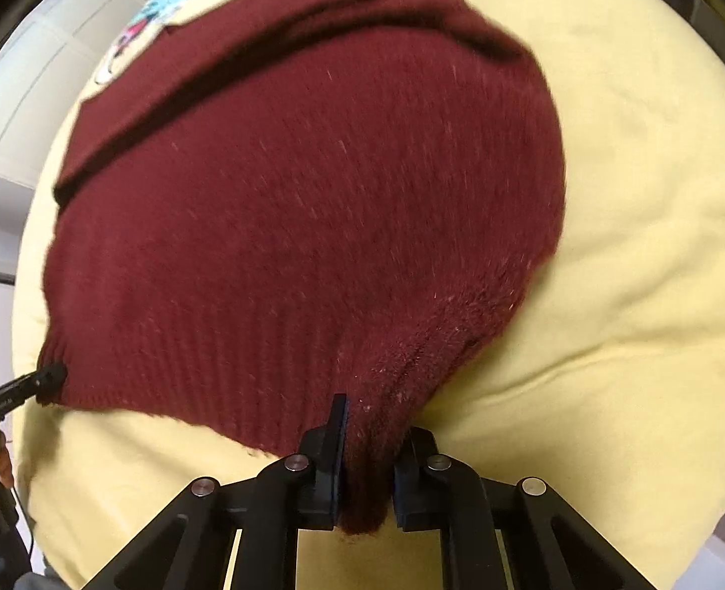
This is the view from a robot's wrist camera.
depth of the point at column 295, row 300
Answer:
about 132 mm
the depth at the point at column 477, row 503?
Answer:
about 55 mm
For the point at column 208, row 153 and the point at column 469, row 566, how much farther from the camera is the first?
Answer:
about 117 mm
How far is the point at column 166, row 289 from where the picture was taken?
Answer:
about 152 mm
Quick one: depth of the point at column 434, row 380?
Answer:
about 92 mm
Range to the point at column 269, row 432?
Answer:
about 136 mm
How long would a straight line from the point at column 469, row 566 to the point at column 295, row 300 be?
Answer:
about 116 mm
